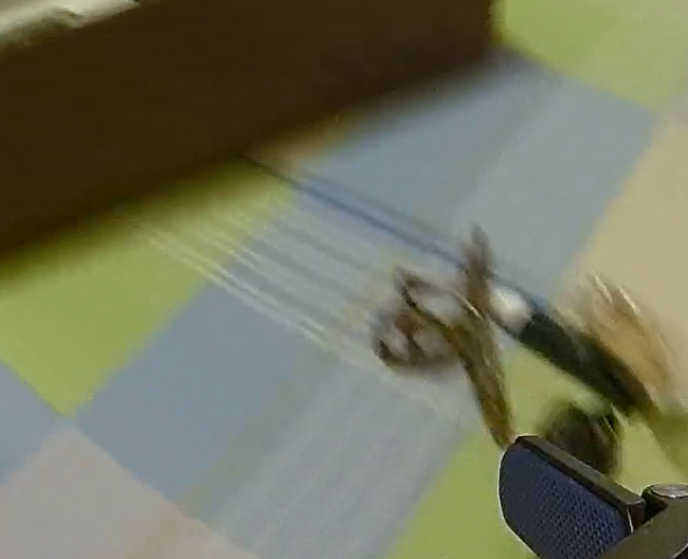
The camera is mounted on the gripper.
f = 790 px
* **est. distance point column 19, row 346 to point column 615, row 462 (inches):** 11
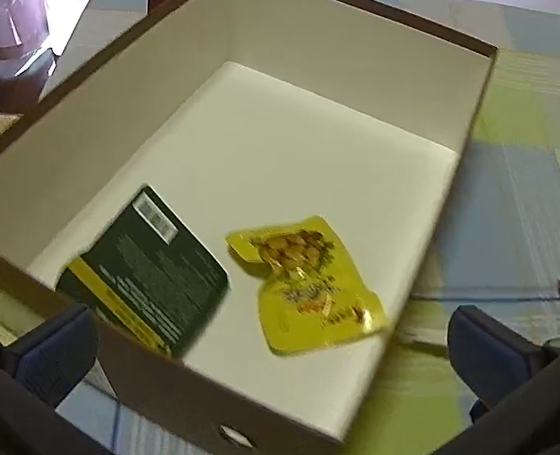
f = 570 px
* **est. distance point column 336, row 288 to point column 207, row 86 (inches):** 10
